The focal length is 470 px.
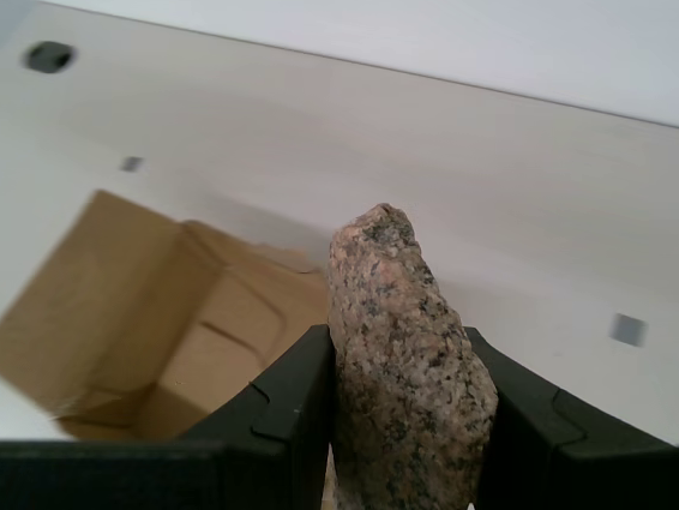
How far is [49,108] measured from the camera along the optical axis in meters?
0.701

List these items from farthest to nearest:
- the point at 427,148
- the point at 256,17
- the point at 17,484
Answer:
the point at 256,17, the point at 427,148, the point at 17,484

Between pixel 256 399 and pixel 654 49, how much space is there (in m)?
0.525

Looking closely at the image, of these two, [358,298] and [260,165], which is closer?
[358,298]

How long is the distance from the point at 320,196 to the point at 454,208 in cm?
15.0

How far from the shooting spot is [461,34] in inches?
20.33

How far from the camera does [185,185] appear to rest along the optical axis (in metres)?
0.586

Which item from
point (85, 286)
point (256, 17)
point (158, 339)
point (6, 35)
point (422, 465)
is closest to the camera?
point (422, 465)

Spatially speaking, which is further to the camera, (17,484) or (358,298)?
(358,298)

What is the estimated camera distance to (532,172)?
1.639 ft

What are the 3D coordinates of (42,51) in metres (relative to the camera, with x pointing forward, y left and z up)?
(0.759, 0.475, 0.326)

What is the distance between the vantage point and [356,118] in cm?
57.6

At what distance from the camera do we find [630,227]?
0.454 metres

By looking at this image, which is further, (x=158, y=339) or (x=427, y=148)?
(x=427, y=148)

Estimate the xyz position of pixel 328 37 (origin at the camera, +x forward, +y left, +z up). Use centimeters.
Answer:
(61.5, 1.4, 28.4)

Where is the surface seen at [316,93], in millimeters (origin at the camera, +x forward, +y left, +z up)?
(607, 29, 208)

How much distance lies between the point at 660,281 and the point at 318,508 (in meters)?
0.464

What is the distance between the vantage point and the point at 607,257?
44.7 centimetres

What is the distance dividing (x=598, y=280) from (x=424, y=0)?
13.43 inches

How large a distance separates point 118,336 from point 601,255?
45.5cm

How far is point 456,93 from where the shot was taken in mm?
562

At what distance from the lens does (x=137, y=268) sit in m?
0.401

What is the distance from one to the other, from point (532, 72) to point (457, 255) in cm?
22.9
